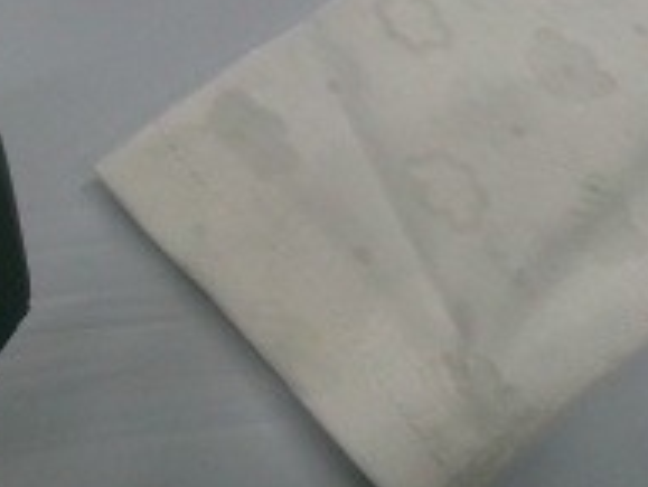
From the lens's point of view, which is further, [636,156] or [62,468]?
[636,156]

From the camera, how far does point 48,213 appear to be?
0.13 meters

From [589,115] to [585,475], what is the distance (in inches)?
2.80

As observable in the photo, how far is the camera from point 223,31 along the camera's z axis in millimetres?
147

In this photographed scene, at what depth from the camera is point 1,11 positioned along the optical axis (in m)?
0.14

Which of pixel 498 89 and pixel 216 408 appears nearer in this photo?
pixel 216 408

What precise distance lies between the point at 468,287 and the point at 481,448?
0.03 meters

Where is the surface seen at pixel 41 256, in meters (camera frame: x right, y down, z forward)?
(-0.050, 0.002, 0.131)

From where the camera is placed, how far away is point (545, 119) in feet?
0.48

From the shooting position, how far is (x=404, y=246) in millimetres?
137

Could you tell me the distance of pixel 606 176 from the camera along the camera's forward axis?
0.478ft

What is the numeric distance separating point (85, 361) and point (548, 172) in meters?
0.09

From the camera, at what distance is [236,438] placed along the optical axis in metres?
0.12

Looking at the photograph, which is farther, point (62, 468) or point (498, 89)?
point (498, 89)

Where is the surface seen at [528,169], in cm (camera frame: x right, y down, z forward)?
(4.1, -1.5, 14.4)

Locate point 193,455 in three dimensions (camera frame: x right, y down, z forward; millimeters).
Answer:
(-22, 36, 124)

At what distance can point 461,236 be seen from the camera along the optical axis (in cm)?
13.8

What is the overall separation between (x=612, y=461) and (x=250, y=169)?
0.09 metres

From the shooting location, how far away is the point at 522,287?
13.7 cm

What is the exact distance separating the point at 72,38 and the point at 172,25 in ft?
0.07

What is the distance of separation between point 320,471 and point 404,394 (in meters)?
0.02
